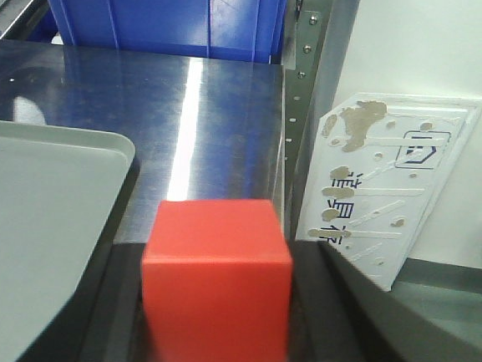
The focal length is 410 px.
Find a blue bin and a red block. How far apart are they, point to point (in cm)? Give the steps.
Blue bin: at (225, 15), depth ≈ 54.9 cm
Red block: at (217, 263), depth ≈ 8.6 cm
Offset across the image ≈ 21.1 cm
Depth offset = 54.9 − 8.6 = 46.3 cm
Distance = √(offset across the image² + depth offset²) = √(21.1² + 46.3²) = 50.9 cm
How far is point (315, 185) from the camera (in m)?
0.940
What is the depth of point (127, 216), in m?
0.359
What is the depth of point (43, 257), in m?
0.321
